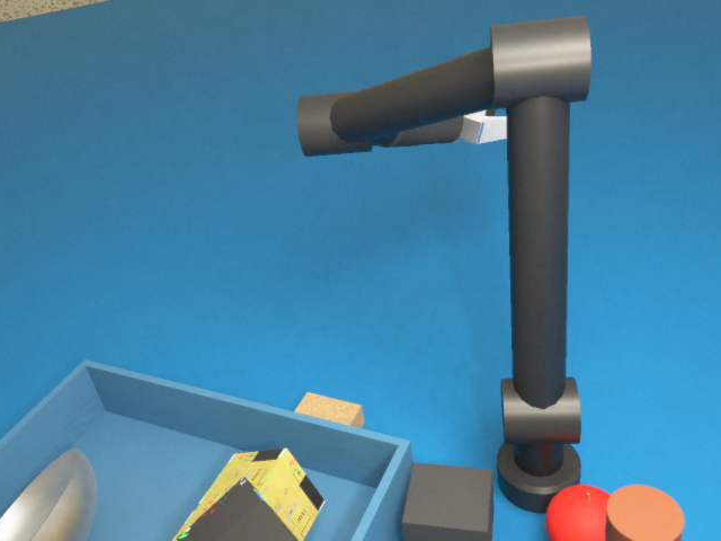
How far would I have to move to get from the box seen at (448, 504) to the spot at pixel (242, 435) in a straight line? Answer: 243 millimeters
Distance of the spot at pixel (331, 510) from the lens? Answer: 690 millimeters
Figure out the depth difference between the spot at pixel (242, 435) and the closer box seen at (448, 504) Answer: 137 millimeters
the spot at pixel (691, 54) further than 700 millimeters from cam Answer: yep
